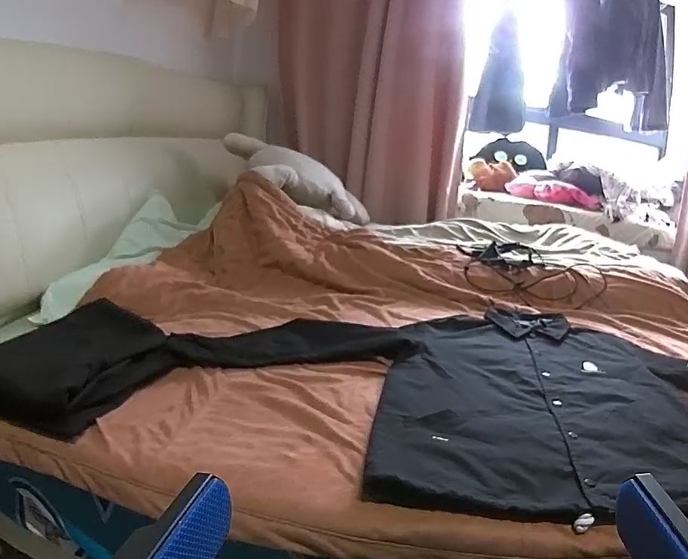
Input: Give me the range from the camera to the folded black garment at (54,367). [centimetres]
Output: About 47 cm.
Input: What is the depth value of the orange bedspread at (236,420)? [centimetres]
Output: About 54 cm.
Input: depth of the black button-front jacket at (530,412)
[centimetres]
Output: About 54 cm.
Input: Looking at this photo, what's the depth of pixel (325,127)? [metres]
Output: About 1.98 m.
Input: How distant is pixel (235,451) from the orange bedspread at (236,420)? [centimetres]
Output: About 7 cm.
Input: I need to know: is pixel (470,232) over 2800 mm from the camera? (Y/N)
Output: N.
